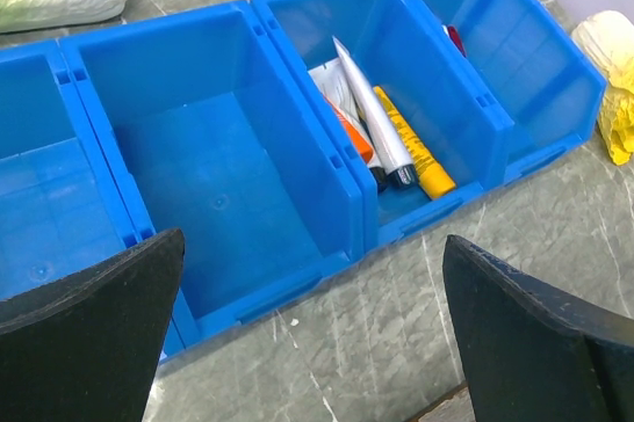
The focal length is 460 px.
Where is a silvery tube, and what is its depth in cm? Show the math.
Position in the image: (381, 133)
Endpoints: (334, 37), (408, 184)
Size in pixels = √((408 - 334)² + (184 - 37)²) = 165 px
True size ≈ 17.1 cm
Depth = focal length · true size / size in pixels = 460 · 17.1 / 165 = 47.7 cm
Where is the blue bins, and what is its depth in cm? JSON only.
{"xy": [228, 197], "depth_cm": 42.7}
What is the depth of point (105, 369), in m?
0.099
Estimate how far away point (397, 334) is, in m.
0.411
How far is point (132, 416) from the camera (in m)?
0.113
